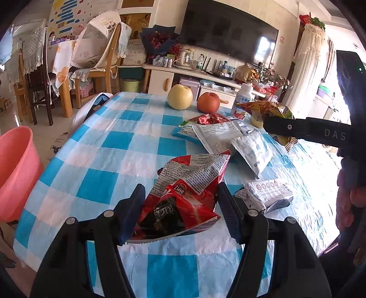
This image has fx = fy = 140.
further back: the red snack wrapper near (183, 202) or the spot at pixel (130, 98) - The spot at pixel (130, 98)
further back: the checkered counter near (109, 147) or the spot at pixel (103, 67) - The spot at pixel (103, 67)
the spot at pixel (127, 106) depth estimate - 38.9 centimeters
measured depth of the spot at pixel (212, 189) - 10.9 centimeters
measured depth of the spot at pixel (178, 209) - 8.4 centimeters
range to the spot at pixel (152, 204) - 9.6 centimeters
